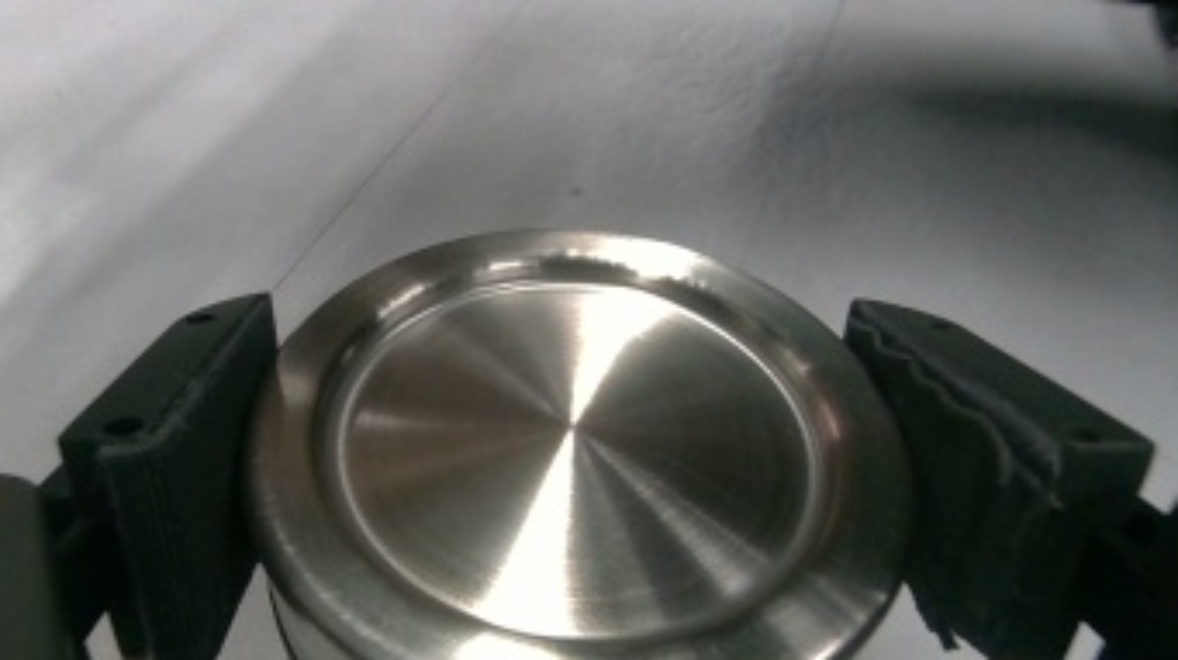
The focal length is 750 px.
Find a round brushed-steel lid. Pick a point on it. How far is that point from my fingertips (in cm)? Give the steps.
Where the fingertips would meet: at (544, 382), depth: about 10.8 cm
Round brushed-steel lid: at (578, 475), depth: about 8.5 cm
Ahead = object depth - fingertip depth = 8.5 - 10.8 = -2.3 cm
Right of the fingertips: about 0.3 cm
Down from the fingertips: about 1.1 cm
Straight-line distance = sqrt(ahead^2 + right^2 + down^2) = sqrt((-2.3)^2 + 0.3^2 + 1.1^2) = 2.6 cm
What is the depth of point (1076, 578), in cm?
7.4
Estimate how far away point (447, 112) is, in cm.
20.2
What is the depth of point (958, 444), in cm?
8.3
